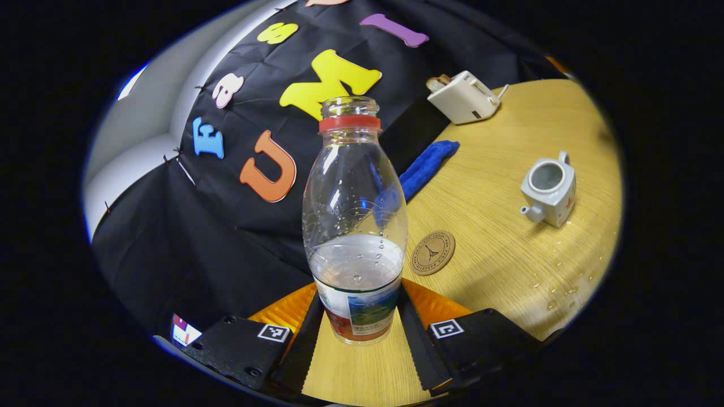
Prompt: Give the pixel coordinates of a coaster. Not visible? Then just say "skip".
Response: 432,253

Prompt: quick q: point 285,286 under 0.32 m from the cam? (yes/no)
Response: No.

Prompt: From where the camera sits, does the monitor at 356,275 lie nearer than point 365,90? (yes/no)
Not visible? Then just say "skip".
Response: skip

